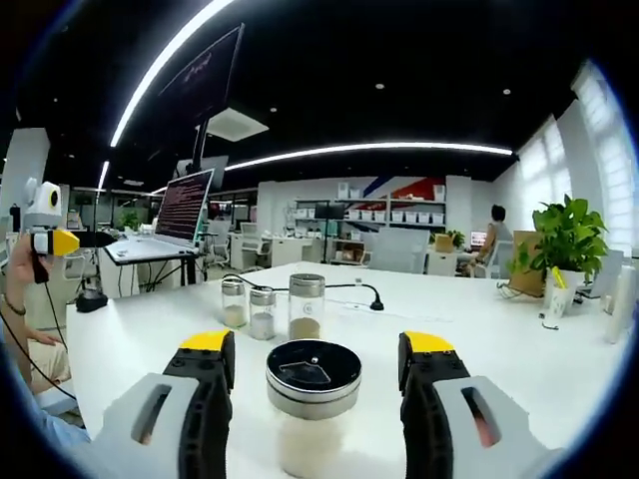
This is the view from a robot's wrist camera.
Any idea how far the spot at pixel (446,339) is from the spot at pixel (227,315)? (in millimetres) Number only.
436
Any idea how far the spot at pixel (170,204) is from the spot at pixel (391,126)? (in millimetres) Number only.
3621
Any idea how far the spot at pixel (233,402) is from the spot at pixel (284,362)? (in millimetres) Number only.
159
The spot at pixel (227,315) — depth? (in millimetres) Number only.
364
Can you tell if the spot at pixel (233,402) is closer to the camera than the spot at pixel (446,339)?
yes
Can you tell how far the spot at pixel (284,362) is from the camera? (in millimetres) Number only.
101
farther from camera: the spot at pixel (275,362) or the spot at pixel (170,204)?
spot at pixel (170,204)
